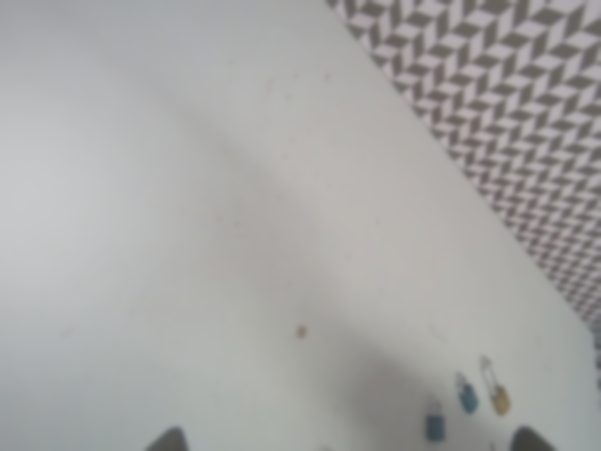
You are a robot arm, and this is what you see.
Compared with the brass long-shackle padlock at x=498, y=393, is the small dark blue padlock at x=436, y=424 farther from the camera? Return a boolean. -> false
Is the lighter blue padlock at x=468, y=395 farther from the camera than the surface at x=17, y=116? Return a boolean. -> true
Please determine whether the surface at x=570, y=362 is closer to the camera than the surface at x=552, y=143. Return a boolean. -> false
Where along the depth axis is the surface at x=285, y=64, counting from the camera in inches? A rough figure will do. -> about 15 inches
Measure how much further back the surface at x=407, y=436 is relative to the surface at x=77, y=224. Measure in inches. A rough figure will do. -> about 4 inches
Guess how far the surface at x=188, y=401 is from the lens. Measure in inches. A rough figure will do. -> about 9 inches
